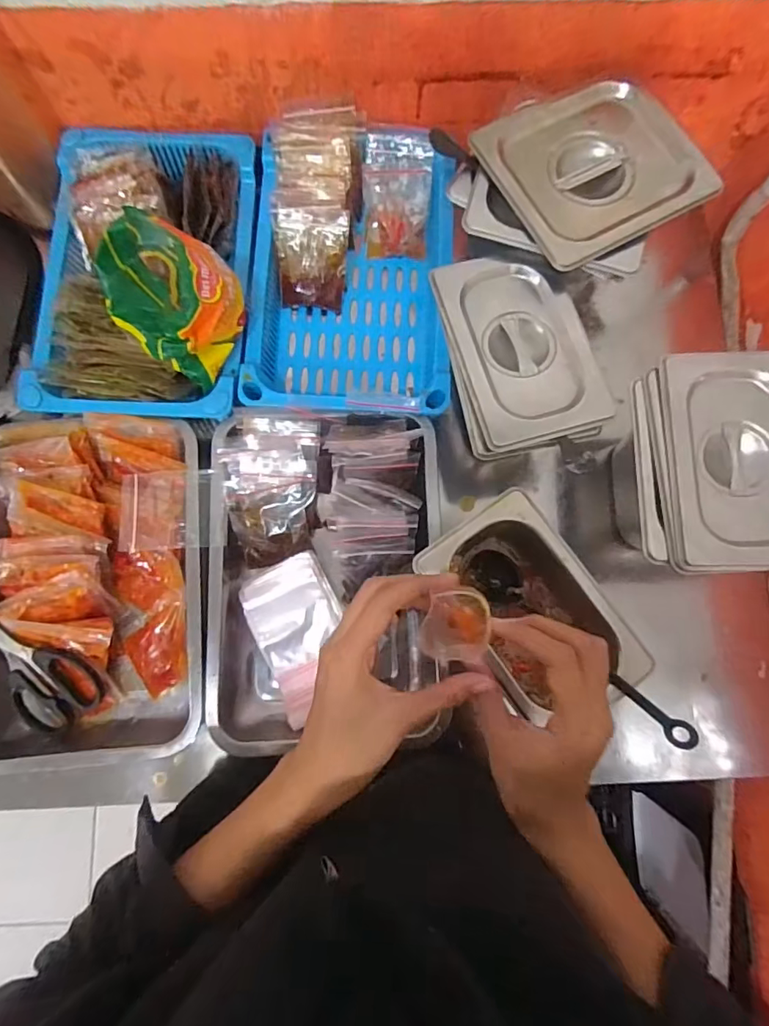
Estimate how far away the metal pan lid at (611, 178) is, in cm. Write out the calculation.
Opposite edges: (512, 212), (674, 118)
Physical size ≈ 16.6 cm
Size in pixels = √((674 - 512)² + (212 - 118)²) = 187 px
Focal length ≈ 510 px
Distance from the camera = focal length · physical size / size in pixels = 510 · 16.6 / 187 = 45.3 cm
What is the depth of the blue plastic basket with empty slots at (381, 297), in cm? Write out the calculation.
Opposite edges: (265, 135), (265, 408)
Physical size ≈ 28.2 cm
Size in pixels = 408 - 135 = 273 px
Distance from the camera = focal length · physical size / size in pixels = 510 · 28.2 / 273 = 52.7 cm
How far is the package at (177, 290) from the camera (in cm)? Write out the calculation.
Opposite edges: (99, 240), (235, 344)
Physical size ≈ 14.8 cm
Size in pixels = √((235 - 99)² + (344 - 240)²) = 171 px
Distance from the camera = focal length · physical size / size in pixels = 510 · 14.8 / 171 = 44.1 cm
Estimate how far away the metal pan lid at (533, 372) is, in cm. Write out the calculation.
Opposite edges: (493, 259), (539, 447)
Physical size ≈ 16.4 cm
Size in pixels = √((539 - 493)² + (447 - 259)²) = 194 px
Distance from the camera = focal length · physical size / size in pixels = 510 · 16.4 / 194 = 43.1 cm
